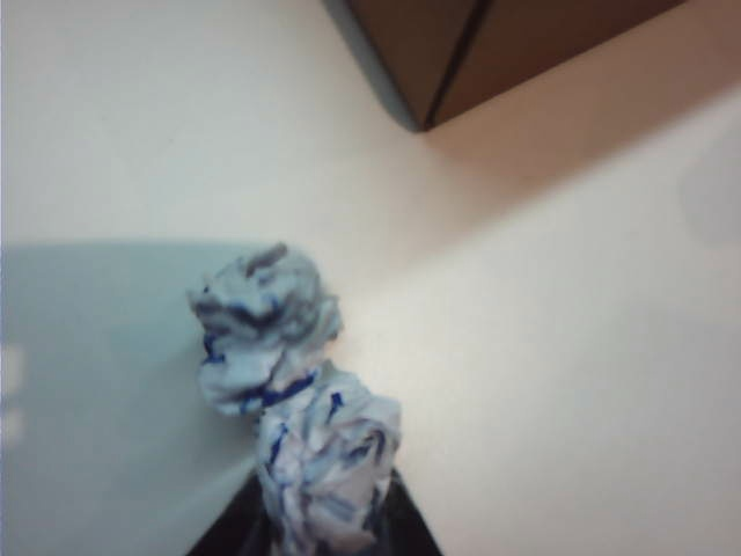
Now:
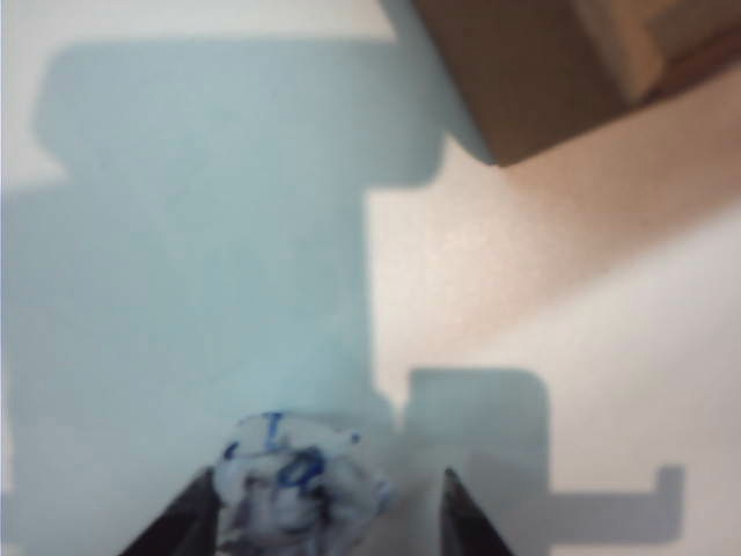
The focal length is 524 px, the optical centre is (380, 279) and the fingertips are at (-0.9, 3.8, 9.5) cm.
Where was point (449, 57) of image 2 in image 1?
[377, 40]
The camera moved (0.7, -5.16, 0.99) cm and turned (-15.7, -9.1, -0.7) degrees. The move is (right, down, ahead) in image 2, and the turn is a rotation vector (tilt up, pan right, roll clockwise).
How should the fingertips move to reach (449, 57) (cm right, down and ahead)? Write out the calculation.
In image 1: (377, 40)
Lens distortion: small
Without the rotation = (377, 40) rotated by (15.7, 9.1, 0.7) degrees = (474, -169)
Shift in y = -169 - 57 = -226 px
Pixels from centre = -169 - 279 = -448 px
Depth = (focal length * move down - pixels from centre * move ahead) / shift = (524 * (-5.16) - (-448) * 0.99) / (-226) = (-2703.84 - (-443.52)) / (-226) = -2260.32 / (-226) = 10.0 cm
Right of the camera = (x - centre x) * depth / focal length = (449 - 380) * 10.0 / 524 = 1.3 cm
Down from the camera = (y - centre y) * depth / focal length = (57 - 279) * 10.0 / 524 = -4.2 cm
Offset = (right, down, depth) - fingertips = (1.3, -4.2, 10.0) - (-0.9, 3.8, 9.5) = (2.2, -8.0, 0.5) cm
If I closed now, would that point be between the fingertips? no
